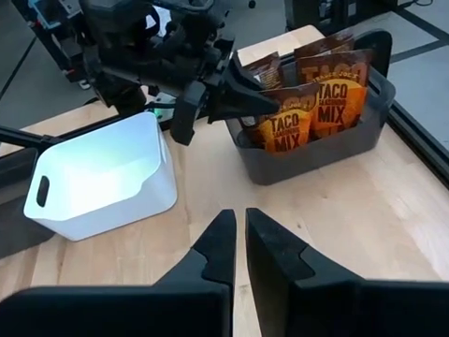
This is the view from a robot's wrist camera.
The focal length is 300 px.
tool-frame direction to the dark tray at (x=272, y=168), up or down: down
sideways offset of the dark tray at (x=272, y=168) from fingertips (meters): right 0.070
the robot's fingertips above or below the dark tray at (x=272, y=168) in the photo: below
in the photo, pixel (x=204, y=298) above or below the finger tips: below
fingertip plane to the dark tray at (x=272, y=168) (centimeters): 26.2
